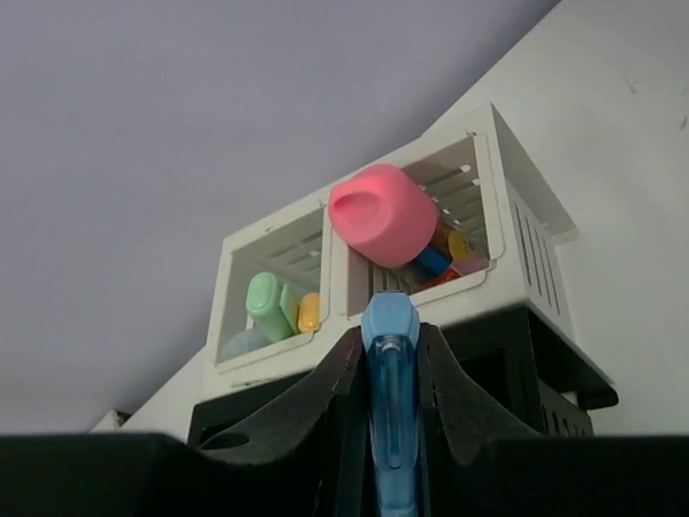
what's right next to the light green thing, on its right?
a small orange-yellow object

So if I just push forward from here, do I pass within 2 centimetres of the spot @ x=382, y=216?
No

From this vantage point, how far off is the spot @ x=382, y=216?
Approx. 23 centimetres

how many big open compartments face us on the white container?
two

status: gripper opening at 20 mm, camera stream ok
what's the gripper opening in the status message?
the gripper opening is 20 mm.

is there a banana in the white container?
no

